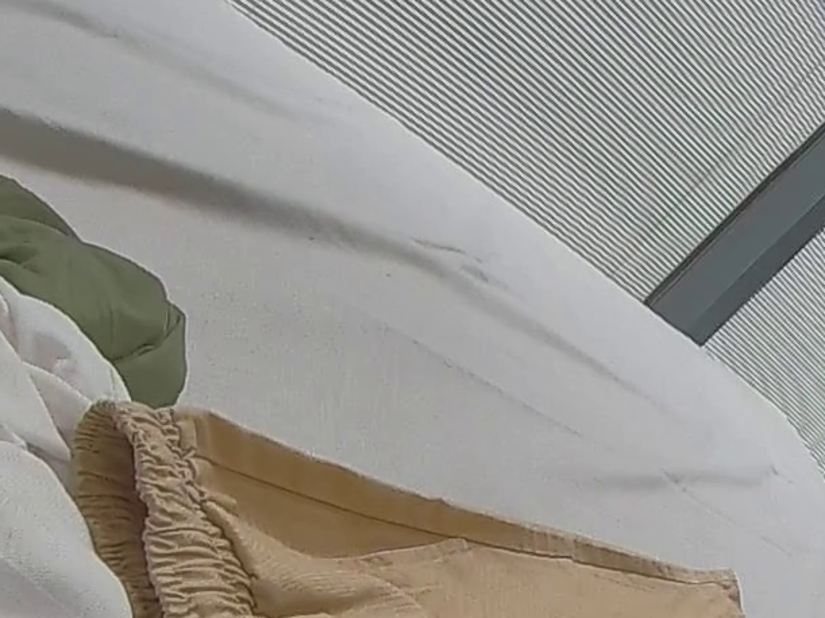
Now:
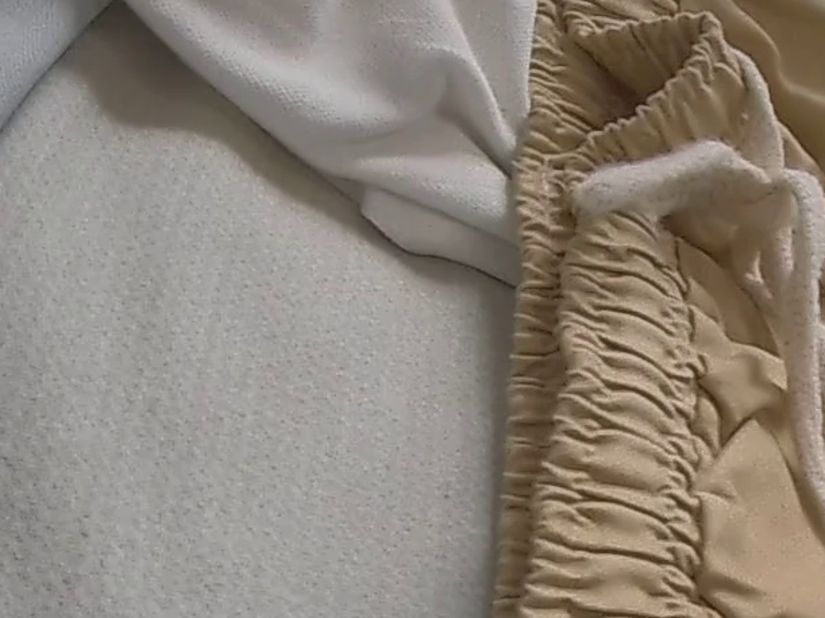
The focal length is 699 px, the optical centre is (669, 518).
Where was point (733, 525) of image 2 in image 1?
out of view
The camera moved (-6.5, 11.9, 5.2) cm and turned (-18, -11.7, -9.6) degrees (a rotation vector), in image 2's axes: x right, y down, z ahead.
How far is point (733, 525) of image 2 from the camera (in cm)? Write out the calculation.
Same point in image 1: out of view, so can't triangulate
Depth ≈ 11.8 cm
